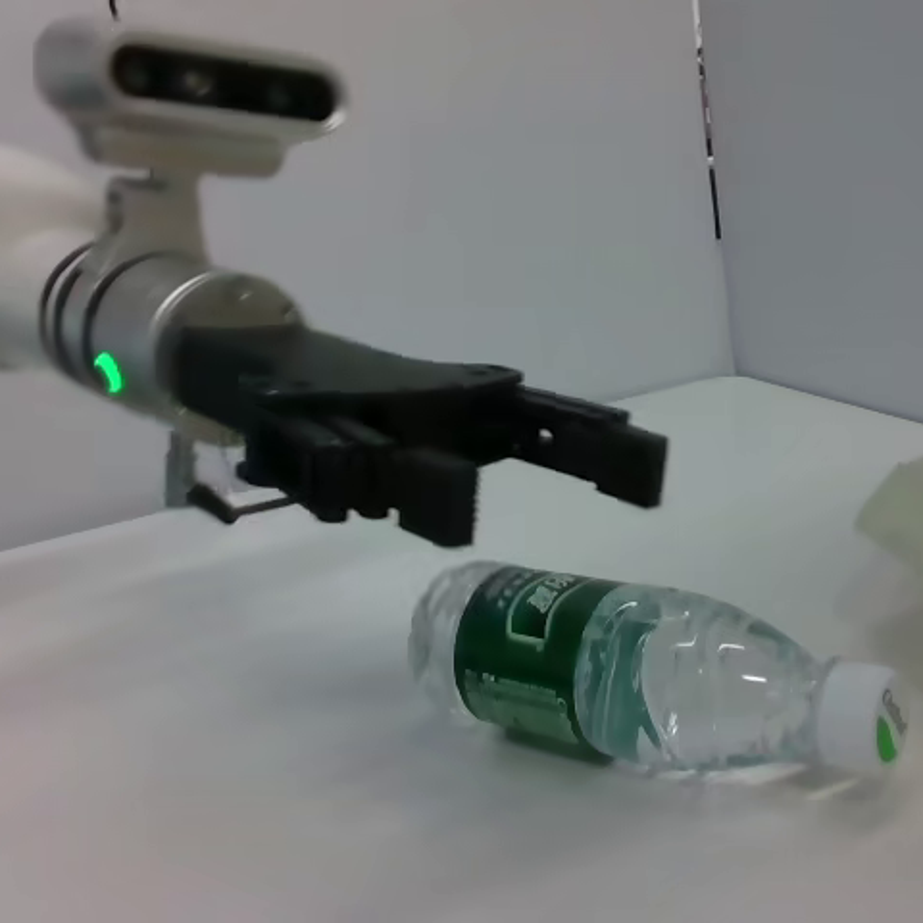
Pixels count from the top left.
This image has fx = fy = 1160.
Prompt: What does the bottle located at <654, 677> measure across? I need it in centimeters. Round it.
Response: around 6 cm

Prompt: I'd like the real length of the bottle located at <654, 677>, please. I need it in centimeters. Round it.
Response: around 18 cm

